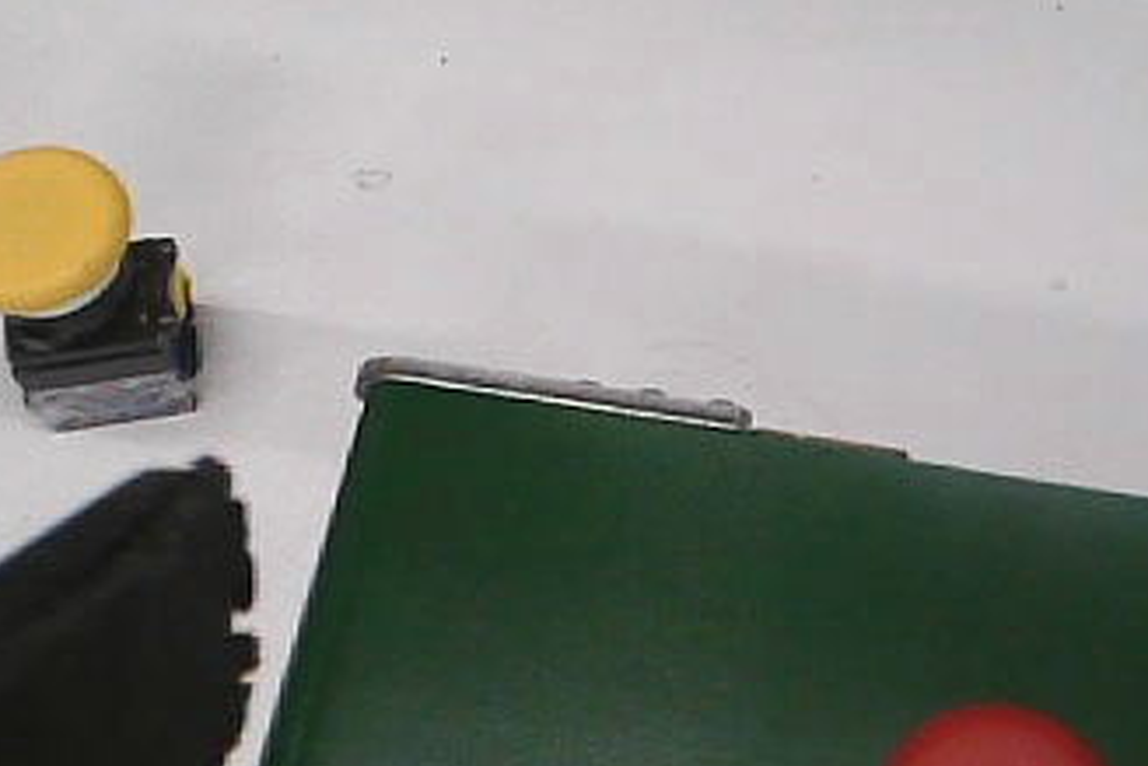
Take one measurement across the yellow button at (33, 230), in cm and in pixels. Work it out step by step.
Real size ≈ 3.5 cm
Endpoints: (33, 148), (33, 313)
Apparent size = 313 − 148 = 165 px
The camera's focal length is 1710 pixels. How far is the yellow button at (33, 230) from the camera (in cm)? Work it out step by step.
Distance from the camera = focal length × real size ÷ apparent size = 1710 × 3.5 ÷ 165 = 36.3 cm
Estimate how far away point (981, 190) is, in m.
0.46
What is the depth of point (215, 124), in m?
0.45
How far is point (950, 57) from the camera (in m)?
0.48
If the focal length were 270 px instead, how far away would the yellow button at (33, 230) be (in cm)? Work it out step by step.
Distance from the camera = focal length × real size ÷ apparent size = 270 × 3.5 ÷ 165 = 5.7 cm
